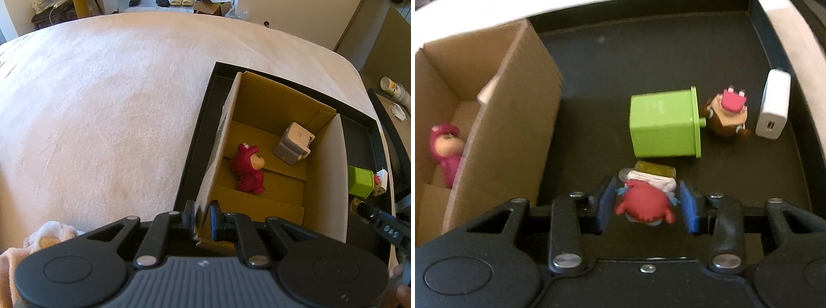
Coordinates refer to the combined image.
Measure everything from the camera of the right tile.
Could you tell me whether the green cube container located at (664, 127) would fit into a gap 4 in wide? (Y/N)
Y
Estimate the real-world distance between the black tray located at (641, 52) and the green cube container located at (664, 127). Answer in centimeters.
approx. 12.7 cm
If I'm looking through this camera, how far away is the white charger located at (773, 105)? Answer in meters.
approx. 0.189 m
